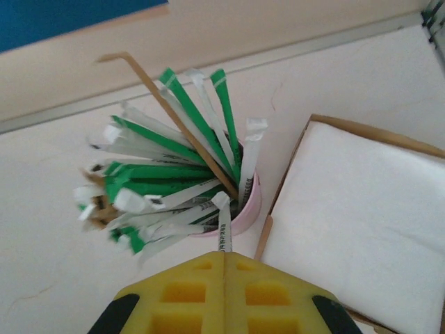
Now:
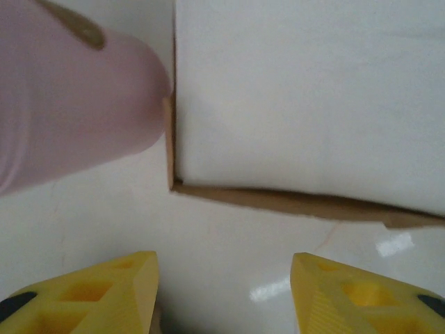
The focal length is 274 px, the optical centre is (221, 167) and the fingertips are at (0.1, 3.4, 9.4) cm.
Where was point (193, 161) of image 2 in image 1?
[270, 255]
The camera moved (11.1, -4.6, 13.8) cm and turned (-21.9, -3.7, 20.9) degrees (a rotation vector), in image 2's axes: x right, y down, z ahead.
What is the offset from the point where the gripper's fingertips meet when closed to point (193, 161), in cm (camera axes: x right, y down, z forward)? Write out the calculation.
Same point in image 1: (270, 255)
Lens distortion: small
With the camera's turn undone = (270, 255) rotated by (21.9, 3.7, -20.9) degrees = (295, 124)
Disparity in x = 295 − 193 = 102 px
Pixels from centre = 295 − 221 = 74 px
Depth = (focal length × move right − pixels from centre × move ahead) ÷ disparity = (274 × 11.1 − 74 × 13.8) ÷ 102 = (3041.4 − 1021.2) ÷ 102 = 2020.2 ÷ 102 = 19.8 cm
Right of the camera = (x − centre x) × depth ÷ focal length = (193 − 221) × 19.8 ÷ 274 = -2.0 cm
Down from the camera = (y − centre y) × depth ÷ focal length = (161 − 167) × 19.8 ÷ 274 = -0.4 cm
From the fingertips = (right, down, depth) − fingertips = (-2.0, -0.4, 19.8) − (0.1, 3.4, 9.4) = (-2.1, -3.8, 10.4) cm
Would closing now pinch that exact spot? no
